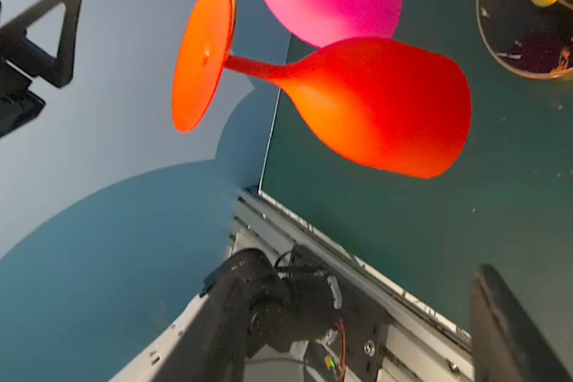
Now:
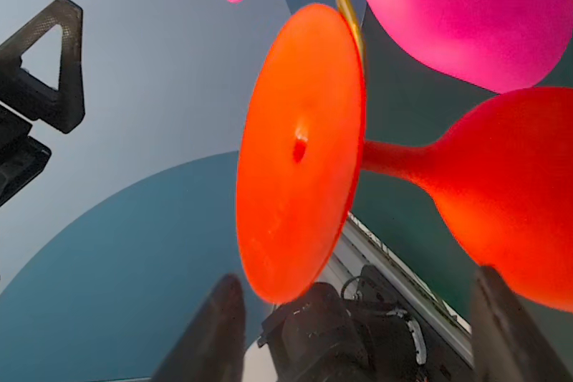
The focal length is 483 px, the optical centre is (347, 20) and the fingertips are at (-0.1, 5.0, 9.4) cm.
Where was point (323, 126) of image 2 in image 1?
[216, 45]
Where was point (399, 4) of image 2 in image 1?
out of view
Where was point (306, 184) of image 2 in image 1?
[206, 69]
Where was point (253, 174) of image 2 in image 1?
[182, 80]
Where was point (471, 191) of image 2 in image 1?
[313, 92]
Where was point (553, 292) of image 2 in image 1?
[358, 148]
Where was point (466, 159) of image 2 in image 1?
[311, 73]
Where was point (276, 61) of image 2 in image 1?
[195, 17]
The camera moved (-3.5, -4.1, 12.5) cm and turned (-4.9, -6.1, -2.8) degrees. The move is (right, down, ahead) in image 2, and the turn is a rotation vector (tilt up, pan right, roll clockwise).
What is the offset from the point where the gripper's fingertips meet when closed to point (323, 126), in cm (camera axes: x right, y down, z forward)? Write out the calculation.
Same point in image 1: (216, 45)
Lens distortion: small
Corrected for the turn = (216, 45) rotated by (4.9, 6.1, 2.8) degrees = (270, -1)
Shift in y = -1 - 126 = -127 px
Pixels from centre = -1 - 20 = -21 px
Depth = (focal length · move down - pixels from centre · move ahead) / shift = (483 · (-4.1) - (-21) · 12.5) / (-127) = (-1980.3 - (-262.5)) / (-127) = -1717.8 / (-127) = 13.5 cm
Right of the camera ≈ -0.7 cm
Down from the camera ≈ 2.8 cm
Offset = (right, down, depth) - fingertips = (-0.7, 2.8, 13.5) - (-0.1, 5.0, 9.4) = (-0.6, -2.2, 4.1) cm
Between the fingers? no
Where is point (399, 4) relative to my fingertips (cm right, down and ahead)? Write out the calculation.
Same point in image 1: out of view, so can't triangulate
Depth by eye ≈ 24.0 cm
Right of the camera = (x - centre x) · depth / focal length = (399 - 347) · 24.0 / 483 = 2.6 cm
Down from the camera = (y - centre y) · depth / focal length = (4 - 20) · 24.0 / 483 = -0.8 cm
Offset = (right, down, depth) - fingertips = (2.6, -0.8, 24.0) - (-0.1, 5.0, 9.4) = (2.7, -5.8, 14.6) cm
Between the fingers? no
